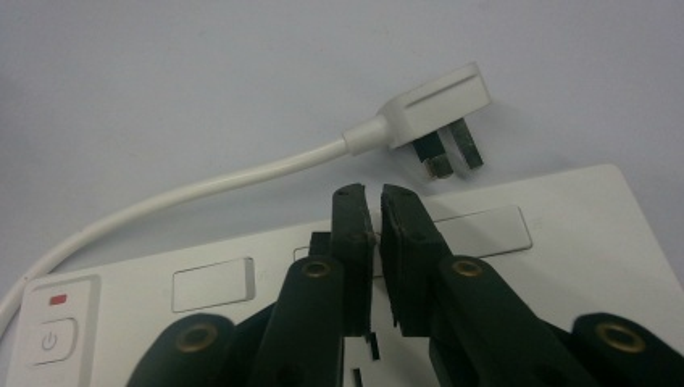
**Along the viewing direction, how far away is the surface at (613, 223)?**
It's about 10.2 cm away.

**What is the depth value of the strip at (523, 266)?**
Approximately 10.2 cm.

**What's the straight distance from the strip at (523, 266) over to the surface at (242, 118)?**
Around 13.6 cm, point to point.

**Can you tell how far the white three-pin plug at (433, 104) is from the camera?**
Roughly 11.6 cm from the viewpoint.

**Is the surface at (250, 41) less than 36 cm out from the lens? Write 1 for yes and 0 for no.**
1

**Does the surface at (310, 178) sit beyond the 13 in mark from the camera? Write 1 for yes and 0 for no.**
0

